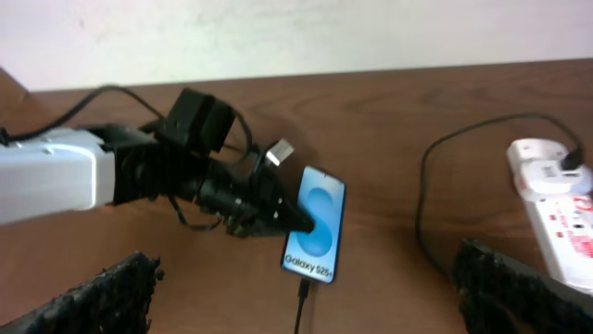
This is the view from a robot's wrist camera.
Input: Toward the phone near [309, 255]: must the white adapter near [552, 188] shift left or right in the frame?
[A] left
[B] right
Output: A
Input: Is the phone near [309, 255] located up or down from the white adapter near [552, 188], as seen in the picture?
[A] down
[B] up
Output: A
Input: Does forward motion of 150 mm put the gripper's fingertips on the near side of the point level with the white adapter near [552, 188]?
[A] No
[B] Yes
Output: B
